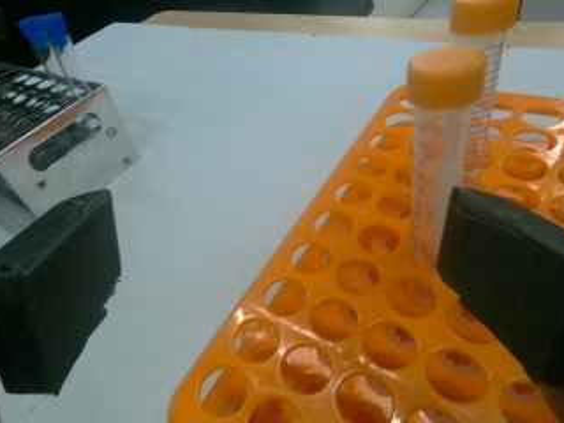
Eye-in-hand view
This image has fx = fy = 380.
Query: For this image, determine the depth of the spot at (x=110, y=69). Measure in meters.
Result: 0.496 m
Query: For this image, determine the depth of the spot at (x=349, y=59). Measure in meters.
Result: 0.401 m
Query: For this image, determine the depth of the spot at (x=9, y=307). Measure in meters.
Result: 0.059 m
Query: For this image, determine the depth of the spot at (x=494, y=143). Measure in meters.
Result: 0.207 m
